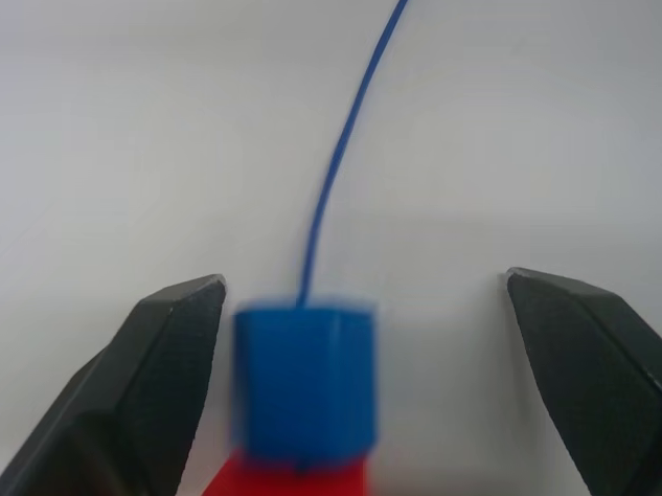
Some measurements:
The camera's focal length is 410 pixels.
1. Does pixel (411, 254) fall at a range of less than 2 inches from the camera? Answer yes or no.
No
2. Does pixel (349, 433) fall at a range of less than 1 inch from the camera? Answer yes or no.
No
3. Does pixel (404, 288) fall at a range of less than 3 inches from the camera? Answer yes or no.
No
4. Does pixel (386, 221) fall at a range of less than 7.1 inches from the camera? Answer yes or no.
Yes
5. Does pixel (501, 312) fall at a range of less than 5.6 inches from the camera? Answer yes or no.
Yes
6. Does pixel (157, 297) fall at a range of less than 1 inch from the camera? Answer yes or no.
No
